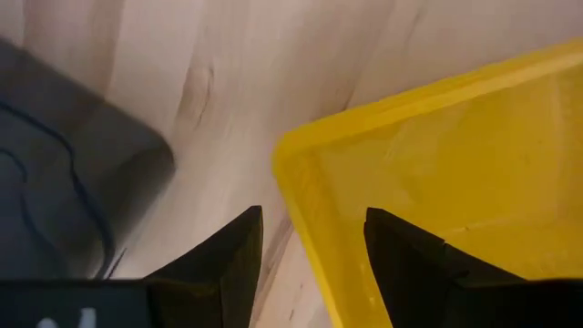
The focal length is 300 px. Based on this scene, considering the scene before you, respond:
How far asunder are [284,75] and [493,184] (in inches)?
5.69

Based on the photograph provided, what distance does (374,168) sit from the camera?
0.601 ft

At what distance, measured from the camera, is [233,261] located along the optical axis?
2.55 inches

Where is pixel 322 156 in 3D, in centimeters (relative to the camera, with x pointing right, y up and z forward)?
(2.1, 0.6, 18.2)

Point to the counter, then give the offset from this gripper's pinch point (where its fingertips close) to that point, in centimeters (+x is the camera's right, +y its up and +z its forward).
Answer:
[219, 73], offset (-5.1, 7.2, 5.9)

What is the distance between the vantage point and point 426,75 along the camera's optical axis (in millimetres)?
165

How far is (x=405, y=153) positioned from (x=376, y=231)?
10.0 centimetres

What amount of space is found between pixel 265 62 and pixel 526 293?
0.15 metres

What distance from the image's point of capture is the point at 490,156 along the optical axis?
176 mm

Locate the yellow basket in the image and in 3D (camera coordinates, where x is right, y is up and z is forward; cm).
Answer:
(455, 191), at (10.5, -1.6, 18.5)

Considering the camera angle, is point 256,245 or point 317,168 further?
point 317,168

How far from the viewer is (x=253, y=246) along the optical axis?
0.09 metres

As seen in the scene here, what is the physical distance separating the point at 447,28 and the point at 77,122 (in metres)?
0.22

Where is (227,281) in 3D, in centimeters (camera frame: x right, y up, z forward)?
(-1.3, -2.4, 6.1)

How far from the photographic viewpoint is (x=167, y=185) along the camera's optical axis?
192 mm

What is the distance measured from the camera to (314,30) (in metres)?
0.16

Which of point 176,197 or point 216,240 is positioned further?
point 176,197

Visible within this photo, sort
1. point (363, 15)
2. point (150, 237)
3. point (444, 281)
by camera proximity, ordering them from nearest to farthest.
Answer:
point (444, 281), point (363, 15), point (150, 237)

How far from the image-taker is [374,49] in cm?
16.1
